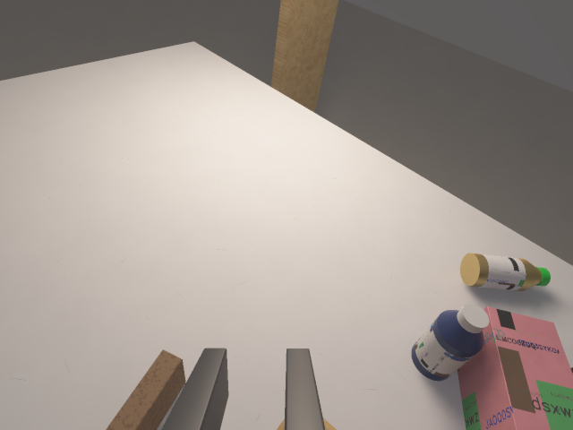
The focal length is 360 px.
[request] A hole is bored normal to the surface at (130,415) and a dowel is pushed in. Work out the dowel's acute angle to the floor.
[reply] 90°
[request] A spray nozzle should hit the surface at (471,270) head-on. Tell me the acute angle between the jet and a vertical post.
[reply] 90°
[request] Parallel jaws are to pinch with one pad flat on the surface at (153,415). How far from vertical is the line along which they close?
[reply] 90°
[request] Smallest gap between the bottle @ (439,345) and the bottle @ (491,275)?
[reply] 11.9 centimetres
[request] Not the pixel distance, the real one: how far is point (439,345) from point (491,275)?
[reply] 19.4 centimetres
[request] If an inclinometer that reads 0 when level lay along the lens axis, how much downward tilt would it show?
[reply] 45°
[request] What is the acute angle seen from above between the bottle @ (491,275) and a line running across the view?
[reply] 1°
